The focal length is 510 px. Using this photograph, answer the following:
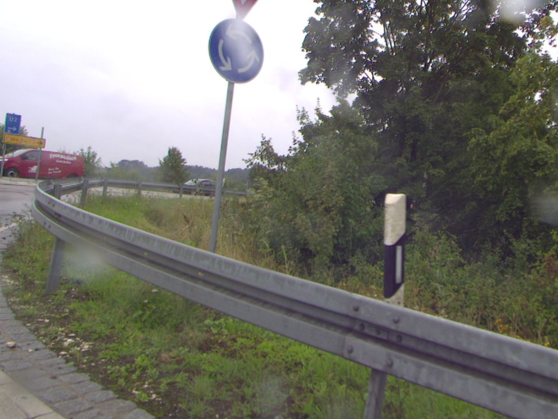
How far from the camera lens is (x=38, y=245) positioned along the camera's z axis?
698cm

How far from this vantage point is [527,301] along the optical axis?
6075 millimetres

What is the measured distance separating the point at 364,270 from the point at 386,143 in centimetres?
987

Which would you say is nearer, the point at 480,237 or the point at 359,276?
the point at 359,276

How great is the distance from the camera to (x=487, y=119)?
1359 cm

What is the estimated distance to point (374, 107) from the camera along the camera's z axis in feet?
53.8

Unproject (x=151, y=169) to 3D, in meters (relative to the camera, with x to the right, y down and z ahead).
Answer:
(-12.21, -3.77, 52.51)

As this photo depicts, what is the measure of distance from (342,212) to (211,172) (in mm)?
51385

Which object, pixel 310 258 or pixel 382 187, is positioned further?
pixel 382 187

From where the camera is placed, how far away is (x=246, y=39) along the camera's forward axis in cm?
502

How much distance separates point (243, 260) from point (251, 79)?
402cm

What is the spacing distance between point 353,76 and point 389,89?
1.28 metres

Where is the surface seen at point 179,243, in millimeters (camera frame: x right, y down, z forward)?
(-2094, 704, 11552)

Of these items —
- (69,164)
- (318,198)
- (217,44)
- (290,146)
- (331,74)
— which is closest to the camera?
(217,44)

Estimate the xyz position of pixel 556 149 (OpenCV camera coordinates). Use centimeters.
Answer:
(758, -155, 1285)

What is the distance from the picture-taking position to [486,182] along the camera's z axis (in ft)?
41.2

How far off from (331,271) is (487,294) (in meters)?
2.47

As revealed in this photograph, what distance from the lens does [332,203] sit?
826 cm

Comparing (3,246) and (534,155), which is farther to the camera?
(534,155)

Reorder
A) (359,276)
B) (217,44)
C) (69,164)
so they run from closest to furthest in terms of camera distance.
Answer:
1. (217,44)
2. (359,276)
3. (69,164)

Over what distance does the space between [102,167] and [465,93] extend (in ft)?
142

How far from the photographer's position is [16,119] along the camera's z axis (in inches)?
1037

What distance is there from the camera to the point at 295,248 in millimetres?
8022
